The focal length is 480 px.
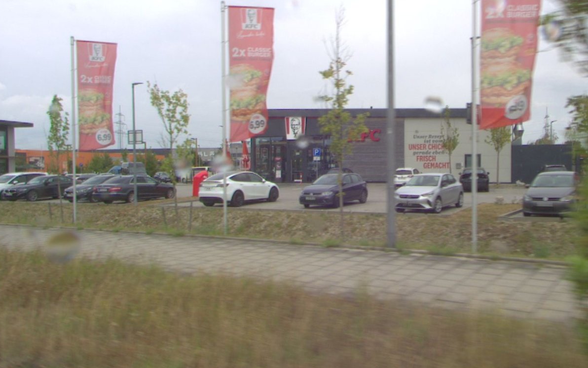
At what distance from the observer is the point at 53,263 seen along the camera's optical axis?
8.25m

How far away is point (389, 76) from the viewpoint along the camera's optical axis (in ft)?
26.7

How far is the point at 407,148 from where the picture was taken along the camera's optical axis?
131 ft

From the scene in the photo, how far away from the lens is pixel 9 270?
7866 millimetres

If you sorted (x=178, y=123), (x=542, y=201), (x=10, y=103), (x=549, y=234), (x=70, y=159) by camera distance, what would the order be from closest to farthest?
(x=10, y=103), (x=549, y=234), (x=542, y=201), (x=178, y=123), (x=70, y=159)

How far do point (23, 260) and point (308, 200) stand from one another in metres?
13.7

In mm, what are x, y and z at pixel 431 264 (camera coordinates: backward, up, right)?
(-7057, -1160, 2058)

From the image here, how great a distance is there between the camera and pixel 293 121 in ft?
142

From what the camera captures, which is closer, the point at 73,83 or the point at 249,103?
the point at 249,103

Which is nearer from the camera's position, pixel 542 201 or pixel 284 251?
pixel 284 251

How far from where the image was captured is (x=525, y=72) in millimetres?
10616

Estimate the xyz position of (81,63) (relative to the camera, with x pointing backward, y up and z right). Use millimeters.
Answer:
(-19284, 4366, -7904)

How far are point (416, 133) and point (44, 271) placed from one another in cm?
3505

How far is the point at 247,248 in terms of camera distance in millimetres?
9333

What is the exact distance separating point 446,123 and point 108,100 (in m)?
27.4

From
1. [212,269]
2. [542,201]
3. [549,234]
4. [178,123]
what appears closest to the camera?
[212,269]

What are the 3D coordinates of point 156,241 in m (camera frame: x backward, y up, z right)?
(-10.65, -1.17, -2.85)

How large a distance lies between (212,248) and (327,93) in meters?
6.86

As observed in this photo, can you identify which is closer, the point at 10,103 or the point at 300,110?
the point at 10,103

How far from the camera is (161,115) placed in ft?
58.1

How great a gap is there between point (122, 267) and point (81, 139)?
1329cm

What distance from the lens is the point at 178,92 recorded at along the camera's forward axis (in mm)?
17870

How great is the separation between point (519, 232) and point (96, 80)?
1609cm
